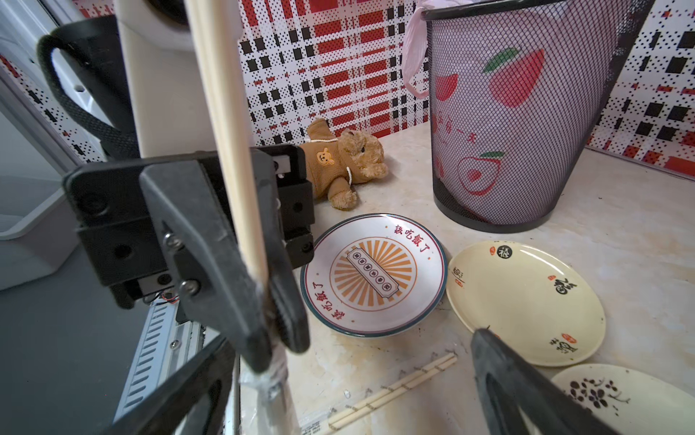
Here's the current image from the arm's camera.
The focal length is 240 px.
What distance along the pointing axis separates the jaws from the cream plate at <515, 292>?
~164mm
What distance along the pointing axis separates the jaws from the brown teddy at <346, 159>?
~428mm
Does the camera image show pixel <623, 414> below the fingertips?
yes
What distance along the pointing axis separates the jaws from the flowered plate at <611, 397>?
~60mm
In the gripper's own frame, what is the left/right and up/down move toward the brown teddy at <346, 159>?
11mm to the left, 41mm down
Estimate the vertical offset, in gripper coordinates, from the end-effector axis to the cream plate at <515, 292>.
123mm down
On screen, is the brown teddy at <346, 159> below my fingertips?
no
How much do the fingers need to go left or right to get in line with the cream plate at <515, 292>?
198mm to the right
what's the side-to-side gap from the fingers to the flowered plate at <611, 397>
223mm to the right
